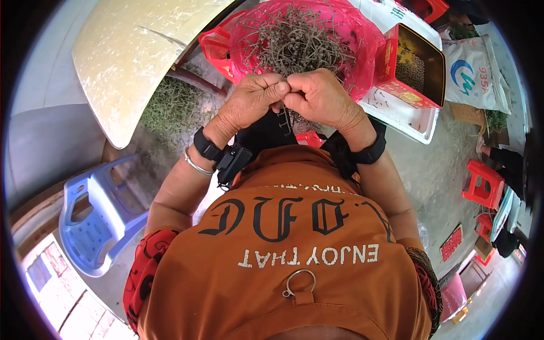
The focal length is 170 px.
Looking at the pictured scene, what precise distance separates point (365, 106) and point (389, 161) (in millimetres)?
206

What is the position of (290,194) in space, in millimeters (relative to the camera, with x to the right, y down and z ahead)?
(23, 26, 207)

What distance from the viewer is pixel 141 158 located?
1.023 metres

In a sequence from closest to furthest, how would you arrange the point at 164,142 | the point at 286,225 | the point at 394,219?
the point at 286,225 < the point at 394,219 < the point at 164,142

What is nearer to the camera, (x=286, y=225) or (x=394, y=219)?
(x=286, y=225)

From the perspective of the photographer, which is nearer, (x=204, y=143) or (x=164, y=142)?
(x=204, y=143)

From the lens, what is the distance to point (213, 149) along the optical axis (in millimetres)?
256

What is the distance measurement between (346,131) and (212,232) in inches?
8.34

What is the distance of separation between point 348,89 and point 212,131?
0.306 meters

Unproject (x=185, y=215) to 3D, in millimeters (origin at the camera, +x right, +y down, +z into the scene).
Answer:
(-143, 72, 261)

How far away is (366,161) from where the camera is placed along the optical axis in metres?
0.233

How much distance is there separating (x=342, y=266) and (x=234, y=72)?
43.3 centimetres

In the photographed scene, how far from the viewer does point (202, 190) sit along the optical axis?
288 millimetres

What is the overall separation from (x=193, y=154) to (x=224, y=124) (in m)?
0.070

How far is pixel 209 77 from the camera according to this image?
0.833 m

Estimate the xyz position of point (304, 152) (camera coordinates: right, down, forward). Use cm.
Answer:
(6.8, -4.0, 35.1)

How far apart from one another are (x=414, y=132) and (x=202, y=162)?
20.67 inches

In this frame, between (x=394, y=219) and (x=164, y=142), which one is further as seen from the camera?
(x=164, y=142)

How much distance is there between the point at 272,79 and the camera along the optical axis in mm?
220

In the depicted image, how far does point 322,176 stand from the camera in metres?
0.270

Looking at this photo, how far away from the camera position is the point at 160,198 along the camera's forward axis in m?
0.248

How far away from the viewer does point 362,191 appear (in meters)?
0.277

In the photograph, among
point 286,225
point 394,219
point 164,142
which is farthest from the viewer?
point 164,142
